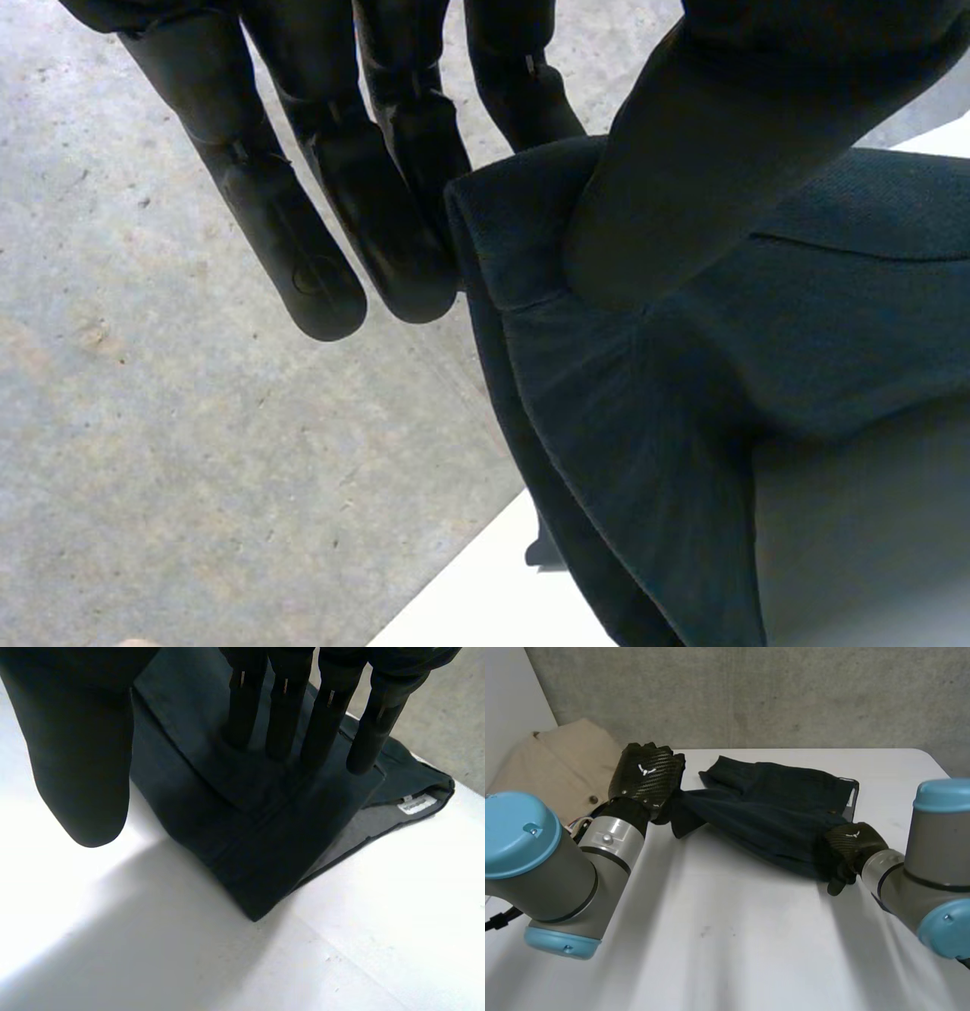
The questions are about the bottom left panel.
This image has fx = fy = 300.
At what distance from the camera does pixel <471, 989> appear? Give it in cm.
19.1 cm, roughly.
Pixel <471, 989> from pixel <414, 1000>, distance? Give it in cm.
I get 5.5 cm.
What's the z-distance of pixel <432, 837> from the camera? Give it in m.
Its depth is about 0.326 m.
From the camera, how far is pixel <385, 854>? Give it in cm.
26.4 cm.
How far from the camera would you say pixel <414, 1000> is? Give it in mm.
169 mm.
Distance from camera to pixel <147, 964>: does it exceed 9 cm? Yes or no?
yes
